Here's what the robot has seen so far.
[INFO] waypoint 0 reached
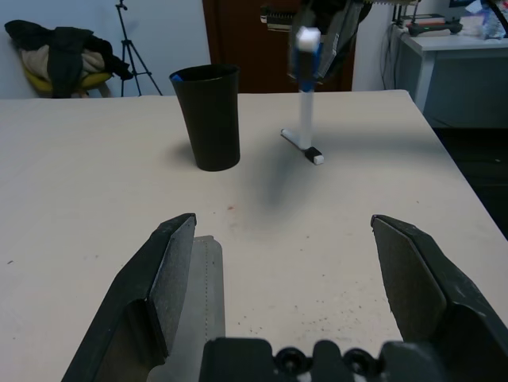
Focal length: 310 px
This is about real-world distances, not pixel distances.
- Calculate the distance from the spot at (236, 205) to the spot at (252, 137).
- 17.1 cm
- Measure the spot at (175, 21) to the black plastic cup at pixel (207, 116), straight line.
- 201.2 cm
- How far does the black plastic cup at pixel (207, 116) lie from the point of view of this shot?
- 35.0 cm
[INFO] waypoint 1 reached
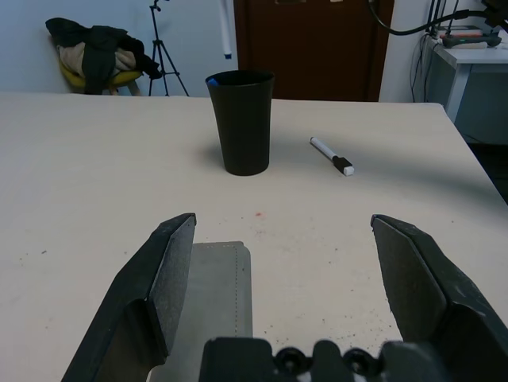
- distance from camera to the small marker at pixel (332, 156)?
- 41.4 cm
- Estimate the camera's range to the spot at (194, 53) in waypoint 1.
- 215.7 cm
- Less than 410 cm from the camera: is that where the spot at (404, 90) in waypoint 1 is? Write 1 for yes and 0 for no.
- 1
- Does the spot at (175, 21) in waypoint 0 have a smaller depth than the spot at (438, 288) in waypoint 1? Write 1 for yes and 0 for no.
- 0
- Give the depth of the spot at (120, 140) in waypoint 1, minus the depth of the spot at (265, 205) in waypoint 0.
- 19.9 cm
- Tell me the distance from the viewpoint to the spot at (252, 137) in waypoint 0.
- 47.3 cm
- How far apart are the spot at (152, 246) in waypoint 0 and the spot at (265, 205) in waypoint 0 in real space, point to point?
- 23.6 cm
